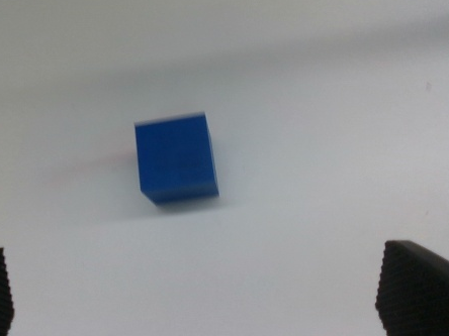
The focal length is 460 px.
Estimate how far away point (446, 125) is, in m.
0.34
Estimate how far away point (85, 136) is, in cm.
38.0
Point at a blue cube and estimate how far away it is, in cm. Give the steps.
Position in the image: (176, 159)
Endpoints: (138, 166), (212, 154)
Apparent size = √((212 − 138)² + (166 − 154)²) = 75 px
True size ≈ 5.1 cm
Distance = focal length × true size / apparent size = 460 × 5.1 / 75 = 31.3 cm
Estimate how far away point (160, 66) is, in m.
0.39
